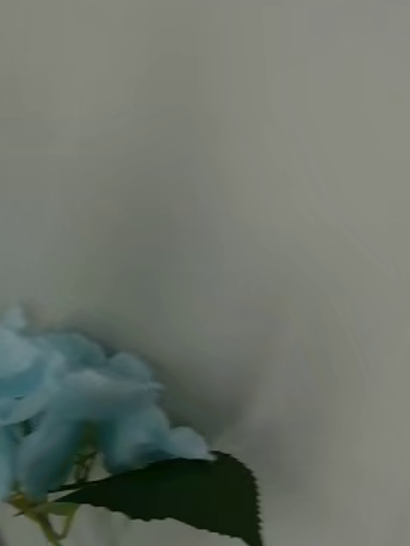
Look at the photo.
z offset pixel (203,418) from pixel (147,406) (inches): 2.0
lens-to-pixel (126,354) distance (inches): 10.5
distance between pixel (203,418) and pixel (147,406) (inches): 2.2
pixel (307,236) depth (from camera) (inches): 9.3
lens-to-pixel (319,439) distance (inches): 9.8
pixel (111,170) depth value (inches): 10.2
